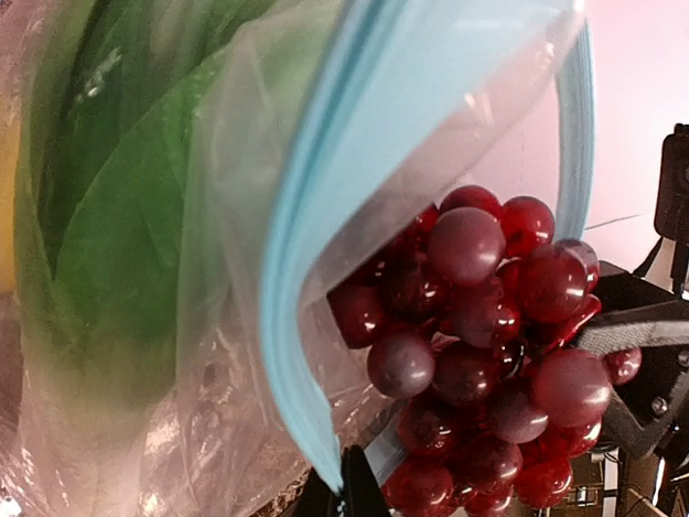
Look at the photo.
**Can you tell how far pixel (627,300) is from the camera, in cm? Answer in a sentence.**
Pixel (627,300) is at a depth of 14.1 centimeters.

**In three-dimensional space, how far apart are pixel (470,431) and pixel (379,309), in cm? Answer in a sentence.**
The estimated distance from pixel (379,309) to pixel (470,431) is 4.6 centimeters.

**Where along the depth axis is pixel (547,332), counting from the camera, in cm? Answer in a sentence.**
From the viewpoint of this photo, pixel (547,332) is 9.3 centimeters away.

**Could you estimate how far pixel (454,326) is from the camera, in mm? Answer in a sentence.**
Along the camera's viewing axis, pixel (454,326) is 98 millimeters out.

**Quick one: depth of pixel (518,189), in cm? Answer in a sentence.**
The estimated depth of pixel (518,189) from the camera is 62.7 centimeters.

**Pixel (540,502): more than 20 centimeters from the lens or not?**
no

